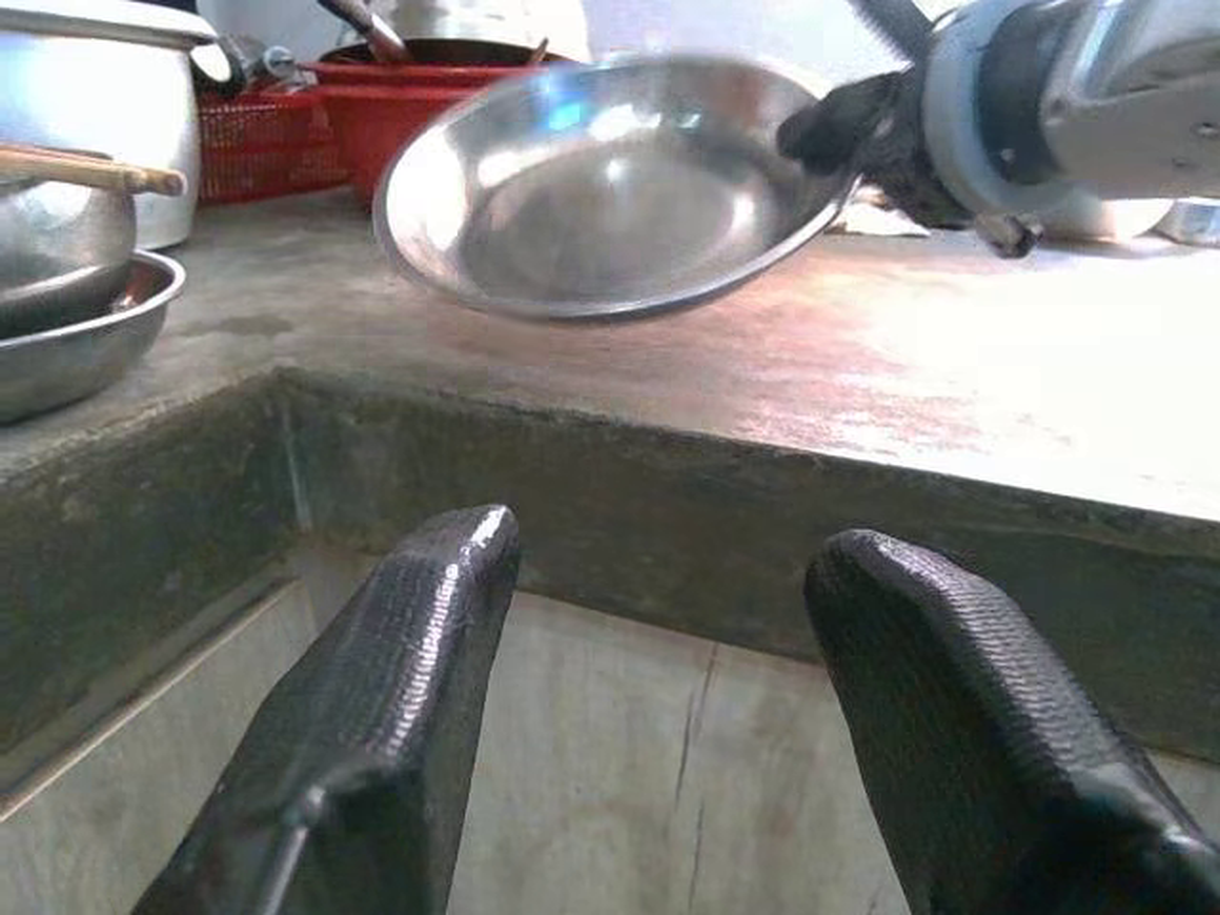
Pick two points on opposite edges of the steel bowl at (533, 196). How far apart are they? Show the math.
Real span: about 16.1 cm
Endpoints: (373, 214), (802, 168)
Apparent span = sqrt((802 - 373)^2 + (214 - 168)^2) = 431 px
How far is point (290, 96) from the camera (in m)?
0.626
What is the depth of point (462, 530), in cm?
8.7
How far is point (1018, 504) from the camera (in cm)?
21.1
